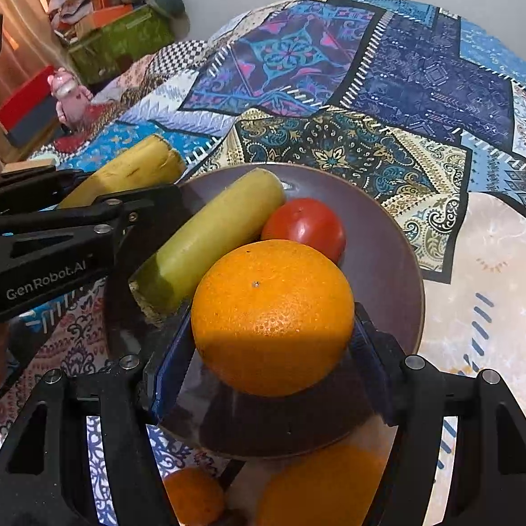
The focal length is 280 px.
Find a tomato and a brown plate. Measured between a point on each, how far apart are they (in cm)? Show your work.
Tomato: pixel (303, 220), depth ≈ 14.5 cm
Brown plate: pixel (214, 417), depth ≈ 12.0 cm
Difference across the image ≈ 11.2 cm
Depth difference = 14.5 − 12.0 = 2.5 cm
Total distance = √(difference across the image² + depth difference²) = √(11.2² + 2.5²) = 11.5 cm
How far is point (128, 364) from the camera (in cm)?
7.1
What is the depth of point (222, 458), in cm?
11.3
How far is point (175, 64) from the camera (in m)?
0.666
